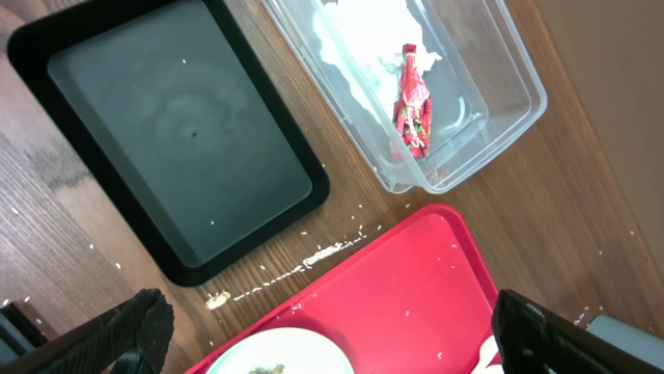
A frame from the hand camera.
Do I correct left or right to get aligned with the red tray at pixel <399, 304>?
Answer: right
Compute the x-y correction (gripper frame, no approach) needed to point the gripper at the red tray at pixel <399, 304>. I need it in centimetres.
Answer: right: 8.7 centimetres; down: 25.2 centimetres
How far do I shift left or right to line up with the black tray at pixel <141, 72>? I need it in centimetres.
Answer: left: 19.5 centimetres
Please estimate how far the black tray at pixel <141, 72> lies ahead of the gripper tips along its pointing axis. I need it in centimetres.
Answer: 28.9 centimetres
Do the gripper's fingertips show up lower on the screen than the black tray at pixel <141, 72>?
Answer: yes
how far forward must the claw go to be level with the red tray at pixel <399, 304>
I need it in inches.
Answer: 9.8 inches
